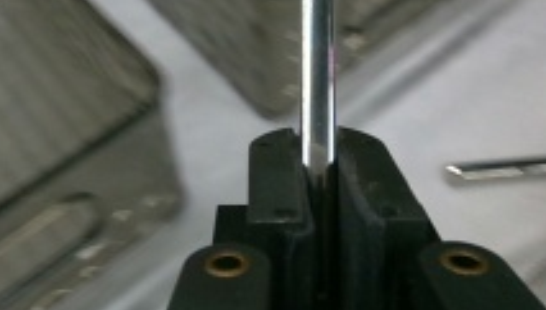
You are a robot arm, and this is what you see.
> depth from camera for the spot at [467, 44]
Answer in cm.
About 25.5 centimeters
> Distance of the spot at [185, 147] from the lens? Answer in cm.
About 22.9 centimeters
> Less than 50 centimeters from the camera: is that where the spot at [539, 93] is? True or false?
True
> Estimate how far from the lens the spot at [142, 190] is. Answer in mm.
About 180 millimeters
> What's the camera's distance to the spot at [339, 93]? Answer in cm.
About 24.2 centimeters
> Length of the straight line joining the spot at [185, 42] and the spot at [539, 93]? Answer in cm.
About 15.9 centimeters
